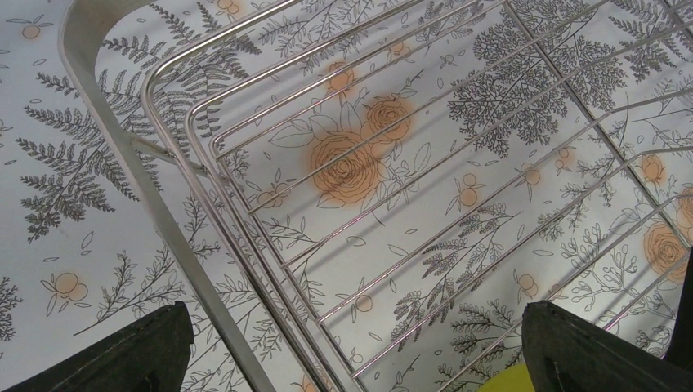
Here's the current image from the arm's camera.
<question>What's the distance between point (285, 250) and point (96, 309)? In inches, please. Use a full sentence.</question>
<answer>The straight-line distance between point (285, 250) and point (96, 309) is 3.8 in.</answer>
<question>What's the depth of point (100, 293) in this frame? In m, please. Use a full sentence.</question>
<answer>The distance between the lens and point (100, 293) is 0.174 m.</answer>
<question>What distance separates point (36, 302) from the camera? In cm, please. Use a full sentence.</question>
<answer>The estimated depth of point (36, 302) from the camera is 16.9 cm.</answer>
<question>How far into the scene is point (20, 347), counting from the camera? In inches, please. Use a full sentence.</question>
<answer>Point (20, 347) sits 6.5 in from the camera.</answer>
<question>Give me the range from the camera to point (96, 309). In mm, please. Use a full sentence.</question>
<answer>The distance between the lens and point (96, 309) is 172 mm.</answer>
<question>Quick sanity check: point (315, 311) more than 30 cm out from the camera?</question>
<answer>no</answer>
